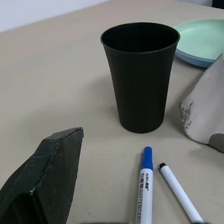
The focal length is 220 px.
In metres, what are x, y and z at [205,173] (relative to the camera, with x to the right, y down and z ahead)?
(0.096, 0.063, 0.216)

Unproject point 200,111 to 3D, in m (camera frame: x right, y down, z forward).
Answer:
(0.114, 0.000, 0.269)

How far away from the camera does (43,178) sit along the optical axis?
6.4cm

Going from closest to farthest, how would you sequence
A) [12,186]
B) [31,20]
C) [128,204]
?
[12,186] < [128,204] < [31,20]

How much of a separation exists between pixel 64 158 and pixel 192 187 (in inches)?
6.55

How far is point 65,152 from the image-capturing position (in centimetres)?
8.1

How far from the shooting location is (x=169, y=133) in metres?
0.266

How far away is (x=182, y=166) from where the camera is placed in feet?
0.740

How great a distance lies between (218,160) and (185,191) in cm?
5.7

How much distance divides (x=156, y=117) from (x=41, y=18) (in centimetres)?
54.7

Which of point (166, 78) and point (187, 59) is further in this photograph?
point (187, 59)

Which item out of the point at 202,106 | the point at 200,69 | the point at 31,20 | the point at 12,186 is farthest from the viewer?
the point at 31,20

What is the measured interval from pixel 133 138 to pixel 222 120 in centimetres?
12.0

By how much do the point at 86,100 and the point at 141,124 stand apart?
103 millimetres

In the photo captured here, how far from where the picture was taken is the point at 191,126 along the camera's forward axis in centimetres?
25.7

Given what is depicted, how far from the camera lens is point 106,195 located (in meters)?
0.214

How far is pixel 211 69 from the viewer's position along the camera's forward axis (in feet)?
0.978

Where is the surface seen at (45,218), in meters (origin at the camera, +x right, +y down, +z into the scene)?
(-0.019, 0.030, 0.064)

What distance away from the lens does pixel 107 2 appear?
0.755 meters

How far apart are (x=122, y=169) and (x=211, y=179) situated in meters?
0.092

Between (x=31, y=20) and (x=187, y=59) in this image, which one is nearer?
(x=187, y=59)

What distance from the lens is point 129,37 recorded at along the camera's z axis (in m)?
0.259

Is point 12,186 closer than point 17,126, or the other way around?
point 12,186
